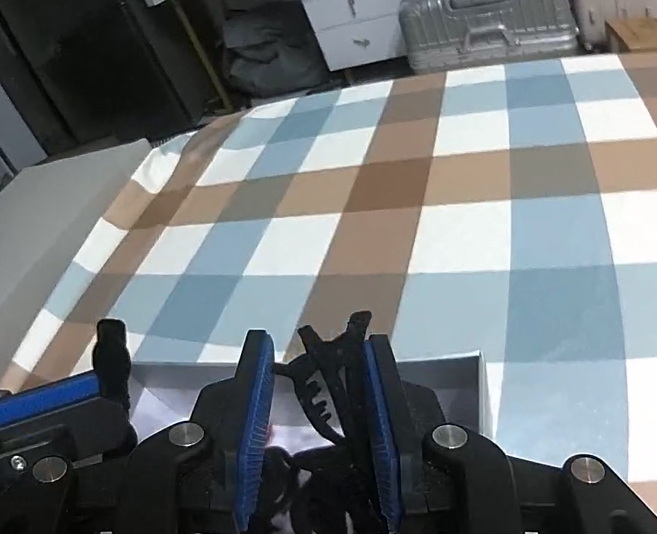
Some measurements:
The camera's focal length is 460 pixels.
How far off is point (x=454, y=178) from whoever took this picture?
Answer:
Around 33.2cm.
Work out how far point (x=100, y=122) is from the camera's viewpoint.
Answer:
Roughly 204.8cm from the viewpoint.
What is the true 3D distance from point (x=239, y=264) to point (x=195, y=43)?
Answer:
Best guess: 170.1cm.
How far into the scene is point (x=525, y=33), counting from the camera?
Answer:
About 98.6cm from the camera.
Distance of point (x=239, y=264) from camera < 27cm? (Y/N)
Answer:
N.
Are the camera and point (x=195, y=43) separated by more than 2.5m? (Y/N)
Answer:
N.
